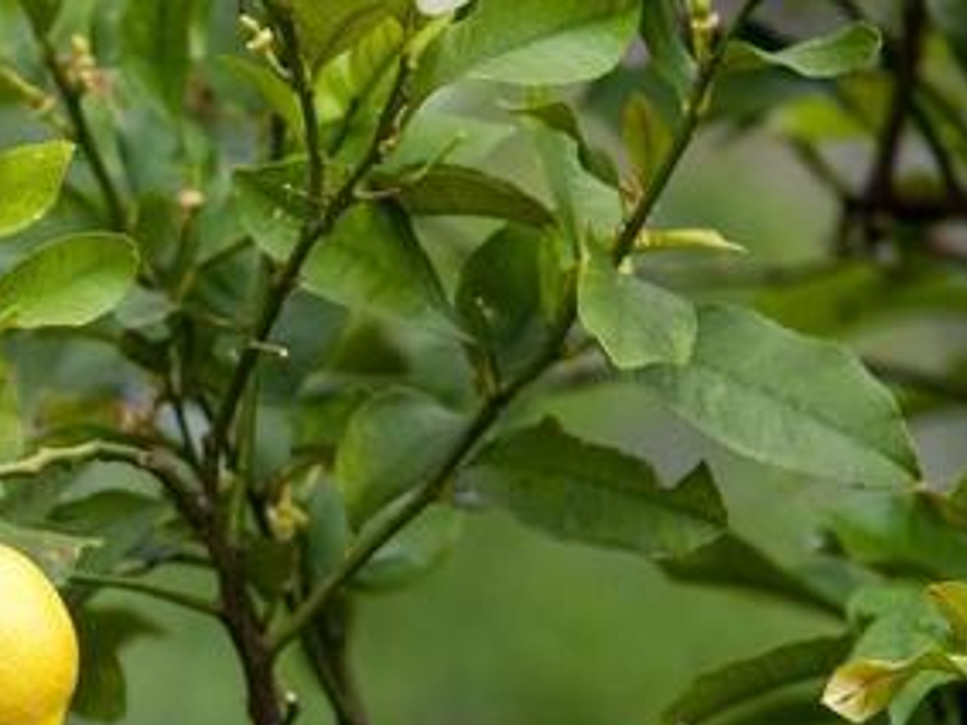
Estimate the camera's range to the green leaf near [787, 401].
a. 6.1 feet
b. 3.5 feet
c. 18.6 feet
d. 10.7 feet
a.
What would a ruler say the green leaf near [787, 401] is, lengthwise?
a. 0.7 feet
b. 0.3 feet
b.
